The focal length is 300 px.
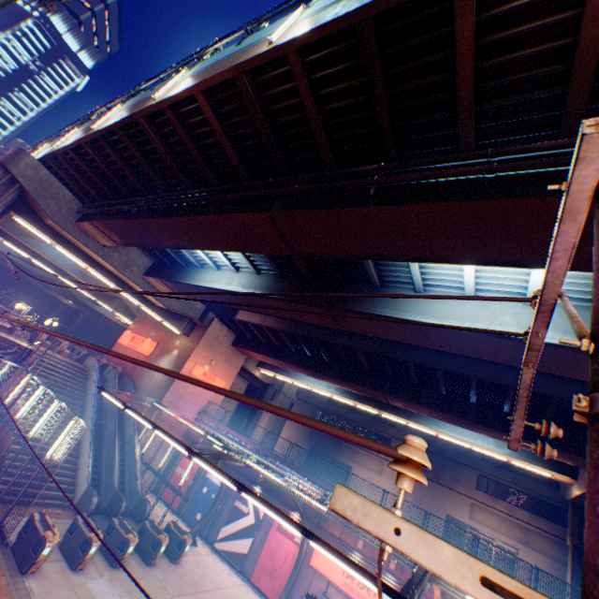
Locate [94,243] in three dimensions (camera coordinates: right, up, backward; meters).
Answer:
(-13.72, 3.72, -20.00)

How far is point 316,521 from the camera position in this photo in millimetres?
18406

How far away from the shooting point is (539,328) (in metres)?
2.11

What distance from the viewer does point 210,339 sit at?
28328 millimetres

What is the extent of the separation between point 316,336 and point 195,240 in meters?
11.9

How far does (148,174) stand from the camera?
46.0 feet

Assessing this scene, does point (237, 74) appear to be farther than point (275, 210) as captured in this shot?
No

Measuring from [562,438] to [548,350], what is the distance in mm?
10864

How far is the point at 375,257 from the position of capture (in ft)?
30.1

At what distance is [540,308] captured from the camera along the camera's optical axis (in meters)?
1.94

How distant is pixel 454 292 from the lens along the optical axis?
441 inches

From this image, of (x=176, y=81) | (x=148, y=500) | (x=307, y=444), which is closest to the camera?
(x=176, y=81)

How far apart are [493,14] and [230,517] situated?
89.8 ft

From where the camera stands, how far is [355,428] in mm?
42594

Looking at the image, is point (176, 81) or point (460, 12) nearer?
point (460, 12)

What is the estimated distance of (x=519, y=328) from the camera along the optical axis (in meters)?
9.52

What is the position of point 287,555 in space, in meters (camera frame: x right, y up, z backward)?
(-0.73, -15.92, -18.62)

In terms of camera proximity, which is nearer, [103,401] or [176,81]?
[176,81]

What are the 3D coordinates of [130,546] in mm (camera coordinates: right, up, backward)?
(-8047, -11747, -14266)

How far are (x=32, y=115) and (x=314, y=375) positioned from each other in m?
95.1

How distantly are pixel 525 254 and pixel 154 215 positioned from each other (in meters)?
14.0

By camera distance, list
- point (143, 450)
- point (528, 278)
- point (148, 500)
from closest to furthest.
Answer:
point (528, 278), point (148, 500), point (143, 450)

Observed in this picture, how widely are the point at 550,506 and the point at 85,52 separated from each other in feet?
420
